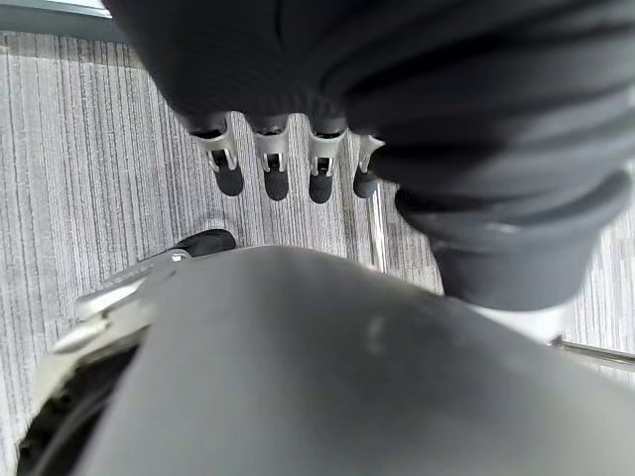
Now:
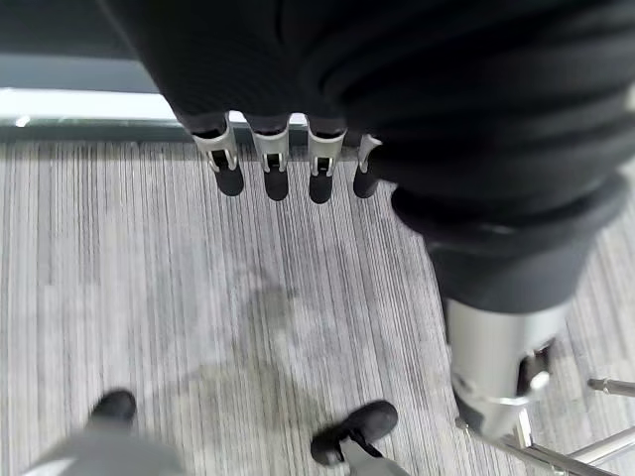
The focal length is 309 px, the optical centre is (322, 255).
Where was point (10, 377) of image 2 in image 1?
out of view
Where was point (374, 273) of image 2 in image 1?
[277, 212]
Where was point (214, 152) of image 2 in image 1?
on the gripper
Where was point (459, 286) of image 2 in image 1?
on the gripper
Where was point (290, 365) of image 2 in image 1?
hidden
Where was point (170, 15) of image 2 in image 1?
on the gripper
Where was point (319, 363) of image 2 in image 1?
hidden
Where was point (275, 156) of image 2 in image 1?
on the gripper
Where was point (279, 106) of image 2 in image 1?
on the gripper
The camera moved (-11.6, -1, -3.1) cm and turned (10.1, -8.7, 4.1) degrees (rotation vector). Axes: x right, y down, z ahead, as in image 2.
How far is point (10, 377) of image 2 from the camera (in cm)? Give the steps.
In image 1: out of view, so can't triangulate
Depth by eye ≈ 50.2 cm
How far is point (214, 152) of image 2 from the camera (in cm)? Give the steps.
In image 1: it moves with the camera, so can't triangulate
Depth by eye ≈ 14.7 cm
